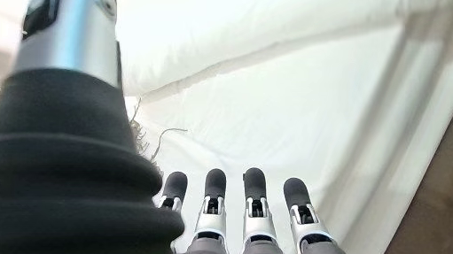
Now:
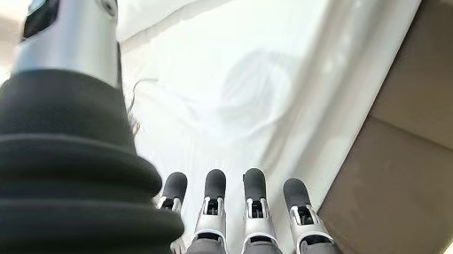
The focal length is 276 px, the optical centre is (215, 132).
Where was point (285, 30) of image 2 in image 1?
[334, 88]
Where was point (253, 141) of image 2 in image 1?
hidden
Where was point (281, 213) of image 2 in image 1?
out of view
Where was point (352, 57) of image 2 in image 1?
[405, 120]
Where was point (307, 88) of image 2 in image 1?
[358, 147]
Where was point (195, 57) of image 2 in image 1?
[230, 108]
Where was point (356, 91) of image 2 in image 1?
[409, 155]
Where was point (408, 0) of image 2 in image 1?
out of view
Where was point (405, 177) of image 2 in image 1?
out of view
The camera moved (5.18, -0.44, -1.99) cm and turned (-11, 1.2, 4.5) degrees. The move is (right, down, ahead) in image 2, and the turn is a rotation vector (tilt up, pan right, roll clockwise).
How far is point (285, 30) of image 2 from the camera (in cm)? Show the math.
Same point in image 1: (334, 88)
Lens distortion: small
With the camera's turn undone = (334, 88) rotated by (11, -1.2, -4.5) degrees = (327, 22)
Disparity in x = 327 - 285 = 42 px
Pixels from centre = 327 - 215 = 112 px
Depth = (focal length × move right - pixels from centre × move ahead) / disparity = (276 × 5.18 - 112 × (-1.99)) / 42 = (1429.68 - (-222.88)) / 42 = 1652.56 / 42 = 39.3 cm
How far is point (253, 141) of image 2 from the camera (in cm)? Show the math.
Same point in image 1: hidden, so can't triangulate
Depth by eye ≈ 41.8 cm
